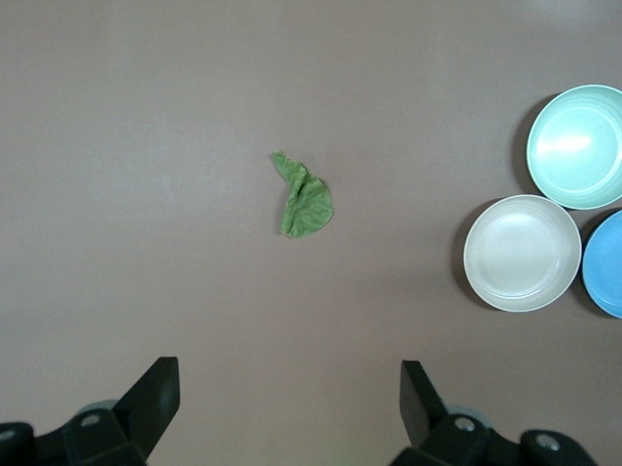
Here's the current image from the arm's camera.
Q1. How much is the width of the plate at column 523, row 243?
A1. Around 19.7 centimetres, I'd say.

